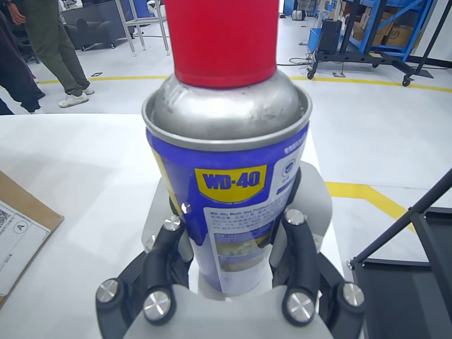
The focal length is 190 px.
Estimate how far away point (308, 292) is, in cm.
6.1
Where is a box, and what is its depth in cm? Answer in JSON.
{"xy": [398, 36], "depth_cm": 243.4}
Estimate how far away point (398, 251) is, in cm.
74.9
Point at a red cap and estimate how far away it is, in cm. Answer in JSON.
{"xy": [222, 21], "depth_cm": 4.9}
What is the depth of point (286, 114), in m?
0.064
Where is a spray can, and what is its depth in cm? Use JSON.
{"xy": [228, 122], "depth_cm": 5.9}
